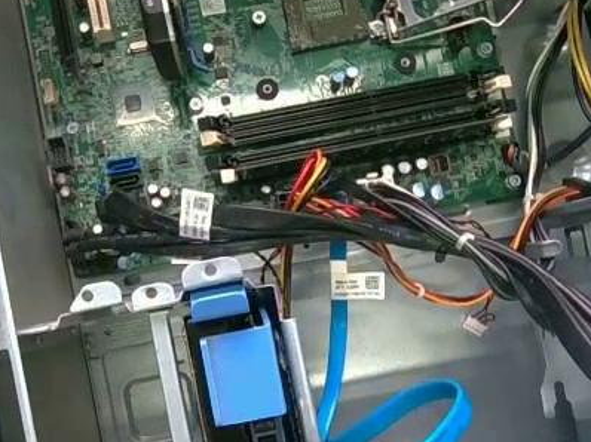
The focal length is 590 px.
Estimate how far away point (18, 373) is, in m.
0.16
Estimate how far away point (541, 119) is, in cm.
31.0
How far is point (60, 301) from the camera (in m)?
0.28
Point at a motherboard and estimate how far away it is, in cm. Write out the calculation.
Position in the image: (213, 45)
Edge pixels: (35, 72), (501, 66)
Span in pixels = √((501 − 35)² + (72 − 66)²) = 466 px
True span ≈ 24.7 cm
Depth = focal length × true span ÷ span in pixels = 590 × 24.7 ÷ 466 = 31.3 cm
